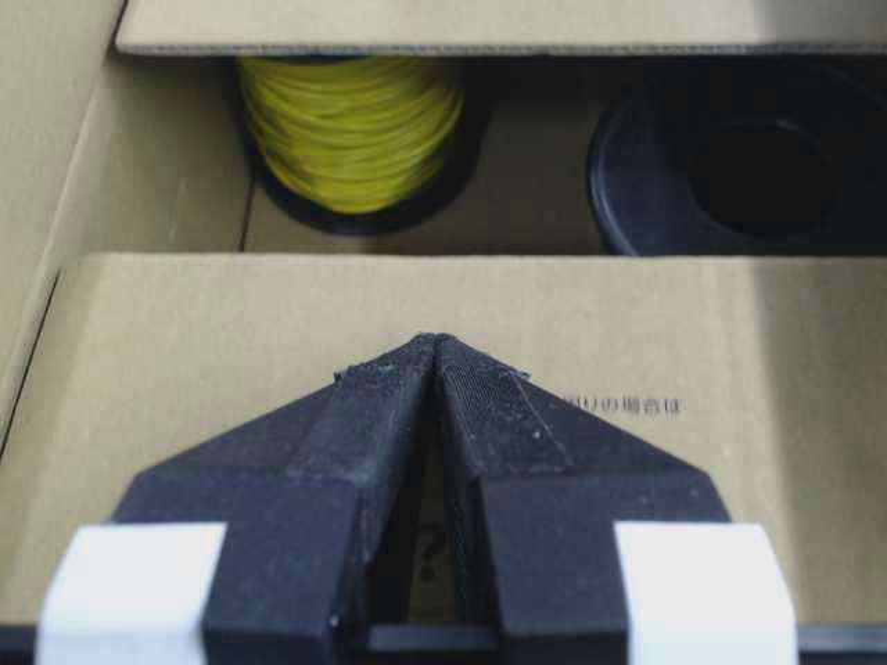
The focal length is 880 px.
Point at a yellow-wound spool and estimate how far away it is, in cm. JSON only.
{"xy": [355, 132], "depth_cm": 24.4}
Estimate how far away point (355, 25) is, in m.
0.192
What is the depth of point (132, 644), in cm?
6.2
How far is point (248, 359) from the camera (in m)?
0.149
